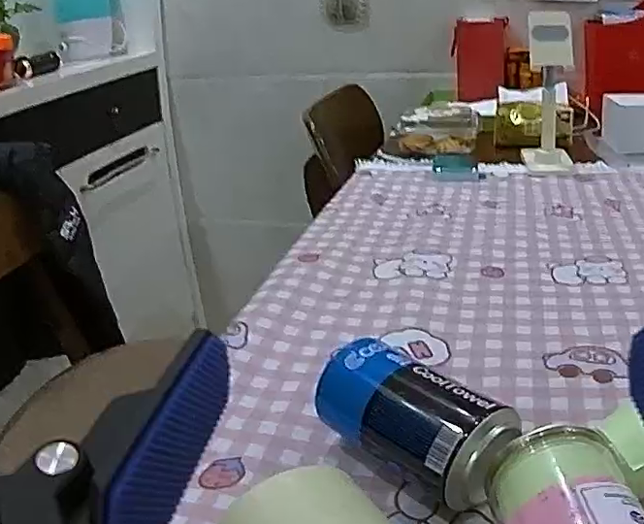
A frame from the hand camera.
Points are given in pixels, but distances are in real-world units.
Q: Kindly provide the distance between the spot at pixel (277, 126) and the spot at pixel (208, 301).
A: 23.9 inches.
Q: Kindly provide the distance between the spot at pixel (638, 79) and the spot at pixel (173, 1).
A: 45.8 inches.
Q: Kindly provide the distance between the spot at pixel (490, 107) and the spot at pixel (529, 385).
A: 30.6 inches.
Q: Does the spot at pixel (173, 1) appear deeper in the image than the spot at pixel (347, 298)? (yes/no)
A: Yes.
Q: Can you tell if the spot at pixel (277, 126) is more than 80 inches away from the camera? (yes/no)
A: No.
